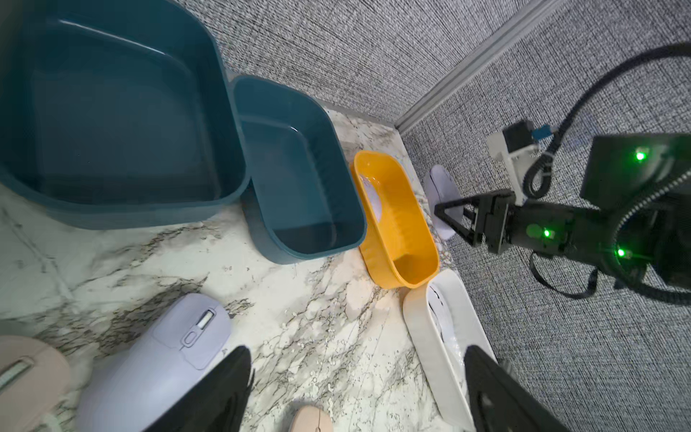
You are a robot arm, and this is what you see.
**The shallow white plastic tray located at x=450, y=392, relative to the gripper: left side or right side?**
right

**In the wrist cam view, is the shallow white plastic tray located at x=450, y=392 up or down from where the gripper points, and by how much?**
30.5 cm down

**would 10 cm of forward travel leave the gripper short of the shallow white plastic tray located at x=450, y=392
Answer yes or no.**
yes

